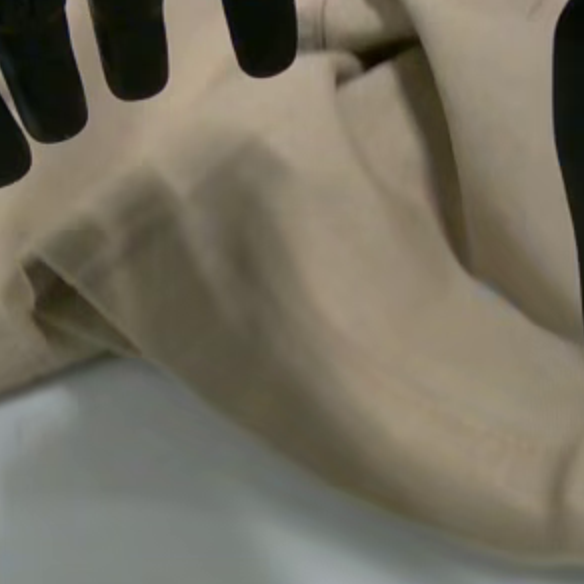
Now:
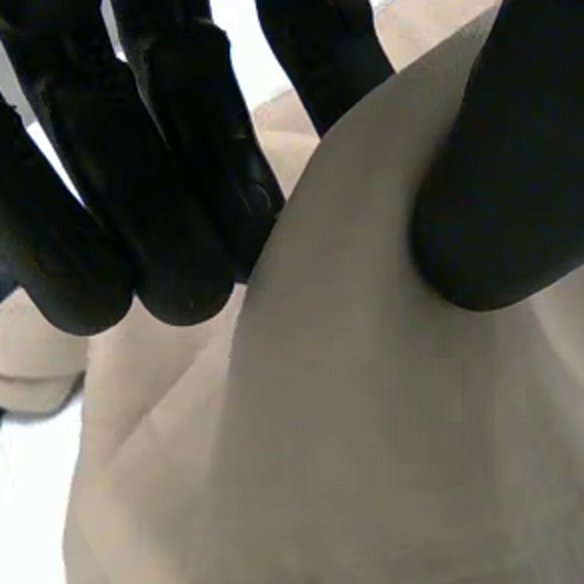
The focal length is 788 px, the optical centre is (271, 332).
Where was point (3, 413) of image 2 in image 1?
out of view
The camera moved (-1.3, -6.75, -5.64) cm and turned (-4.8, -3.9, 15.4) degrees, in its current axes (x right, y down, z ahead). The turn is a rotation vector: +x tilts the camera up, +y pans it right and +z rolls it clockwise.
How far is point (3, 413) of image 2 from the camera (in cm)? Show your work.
Same point in image 1: out of view, so can't triangulate
Estimated depth ~ 38.5 cm
